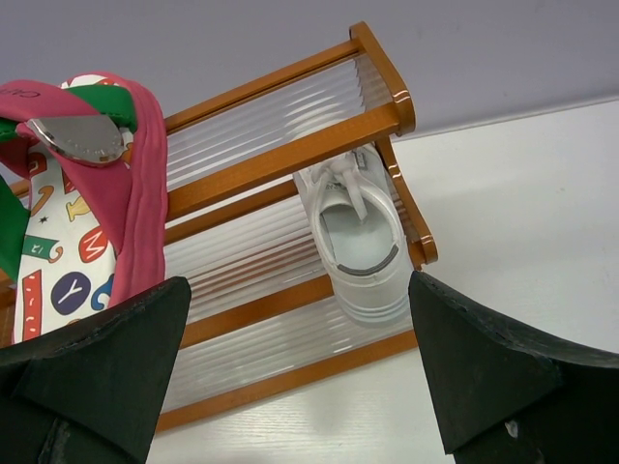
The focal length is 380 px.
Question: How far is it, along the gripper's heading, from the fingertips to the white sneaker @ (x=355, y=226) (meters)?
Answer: 0.119 m

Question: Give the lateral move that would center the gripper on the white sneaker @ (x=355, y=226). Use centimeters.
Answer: 4.1 cm right

